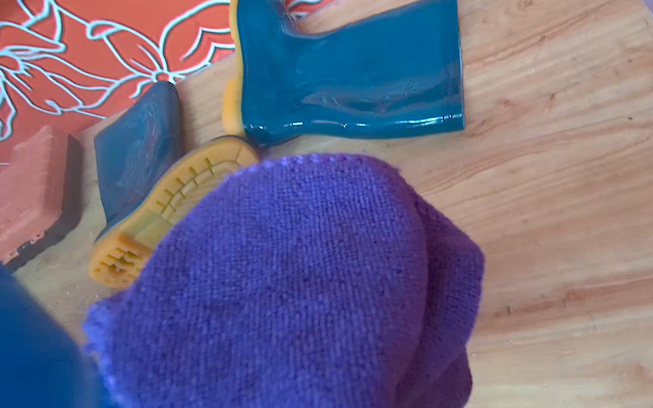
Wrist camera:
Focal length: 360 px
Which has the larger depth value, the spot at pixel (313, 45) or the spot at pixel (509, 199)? The spot at pixel (313, 45).
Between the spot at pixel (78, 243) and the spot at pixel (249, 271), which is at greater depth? The spot at pixel (78, 243).
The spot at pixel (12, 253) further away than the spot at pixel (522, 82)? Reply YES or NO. YES.
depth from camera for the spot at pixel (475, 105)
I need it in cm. 35.1 cm.
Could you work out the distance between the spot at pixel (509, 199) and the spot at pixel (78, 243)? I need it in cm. 59.2 cm.
